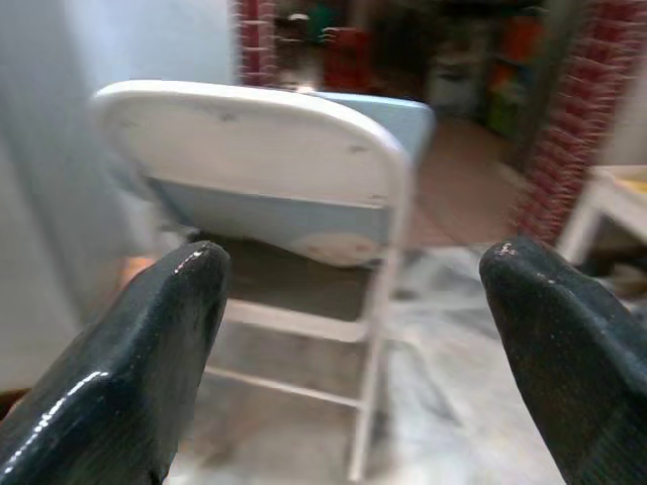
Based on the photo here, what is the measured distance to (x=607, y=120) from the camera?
105.5cm

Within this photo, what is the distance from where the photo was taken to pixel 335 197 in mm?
545

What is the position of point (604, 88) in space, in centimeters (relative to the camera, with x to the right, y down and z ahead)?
(69.8, -37.1, 102.1)

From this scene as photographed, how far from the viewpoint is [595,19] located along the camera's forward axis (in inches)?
40.39

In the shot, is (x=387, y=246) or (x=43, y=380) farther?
(x=387, y=246)

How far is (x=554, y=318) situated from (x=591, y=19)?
1.282 m

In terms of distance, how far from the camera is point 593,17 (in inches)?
40.48

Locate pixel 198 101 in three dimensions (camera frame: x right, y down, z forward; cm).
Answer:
(-13.5, -14.7, 44.3)

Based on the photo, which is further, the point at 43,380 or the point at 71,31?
the point at 71,31

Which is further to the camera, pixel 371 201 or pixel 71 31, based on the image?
pixel 71 31

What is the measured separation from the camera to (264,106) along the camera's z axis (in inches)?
16.85

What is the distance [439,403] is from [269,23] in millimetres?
901

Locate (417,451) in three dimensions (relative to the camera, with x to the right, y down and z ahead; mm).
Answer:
(193, 442, 848)

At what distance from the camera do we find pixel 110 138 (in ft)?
1.761

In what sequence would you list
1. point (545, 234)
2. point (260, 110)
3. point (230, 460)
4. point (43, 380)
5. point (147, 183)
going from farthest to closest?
point (545, 234), point (230, 460), point (147, 183), point (260, 110), point (43, 380)

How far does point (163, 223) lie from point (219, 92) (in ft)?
1.129

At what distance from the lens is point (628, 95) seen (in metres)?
1.021

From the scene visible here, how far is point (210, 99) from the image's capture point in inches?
17.18

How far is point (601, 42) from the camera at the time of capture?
101.9cm

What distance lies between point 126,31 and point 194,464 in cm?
87.5

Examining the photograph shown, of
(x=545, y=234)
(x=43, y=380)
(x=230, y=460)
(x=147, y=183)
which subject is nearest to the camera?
(x=43, y=380)

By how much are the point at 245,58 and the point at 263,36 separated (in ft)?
0.190

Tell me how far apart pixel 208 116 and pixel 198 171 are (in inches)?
4.50
